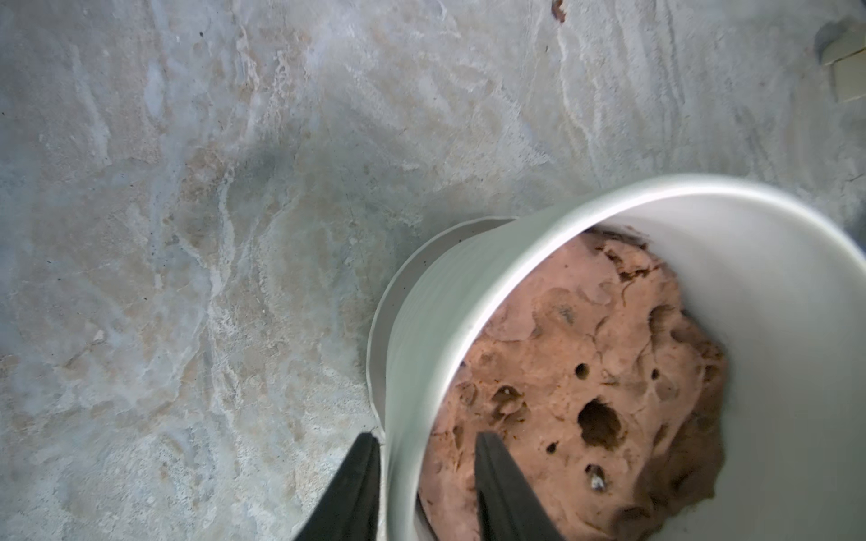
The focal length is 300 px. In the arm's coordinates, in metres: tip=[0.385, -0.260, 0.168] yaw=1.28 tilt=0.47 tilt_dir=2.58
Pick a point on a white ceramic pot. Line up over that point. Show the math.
White ceramic pot: at (771, 269)
Spot straight below the gripper: (402, 335)
Gap right in the image ≈ 0.130 m
Gap up in the image ≈ 0.051 m
Image right, in the arm's axes = (cos(yaw), sin(yaw)) = (cos(1.28), sin(1.28)) = (0.287, 0.958)
Image up, in the arm's axes = (-sin(yaw), cos(yaw)) = (-0.958, 0.287)
Move = gap right × image right + gap up × image up = 0.130 × (0.287, 0.958) + 0.051 × (-0.958, 0.287) = (-0.012, 0.139) m
Goal = tip + move = (0.385, -0.260) + (-0.012, 0.139) = (0.373, -0.121) m
Length of the move = √((-0.012)² + 0.139²) = 0.140 m
Lined up to begin with (within 0.02 m)? 0.140 ≥ 0.02, so no
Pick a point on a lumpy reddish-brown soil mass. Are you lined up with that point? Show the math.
Lumpy reddish-brown soil mass: at (593, 374)
Spot straight below the gripper: (402, 335)
Gap right in the image ≈ 0.084 m
Gap up in the image ≈ 0.004 m
Image right, in the arm's axes = (cos(yaw), sin(yaw)) = (cos(1.28), sin(1.28)) = (0.287, 0.958)
Image up, in the arm's axes = (-sin(yaw), cos(yaw)) = (-0.958, 0.287)
Move = gap right × image right + gap up × image up = 0.084 × (0.287, 0.958) + 0.004 × (-0.958, 0.287) = (0.020, 0.082) m
Goal = tip + move = (0.385, -0.260) + (0.020, 0.082) = (0.405, -0.178) m
Length of the move = √(0.020² + 0.082²) = 0.084 m
Lined up (within 0.02 m)? 0.084 ≥ 0.02, so no
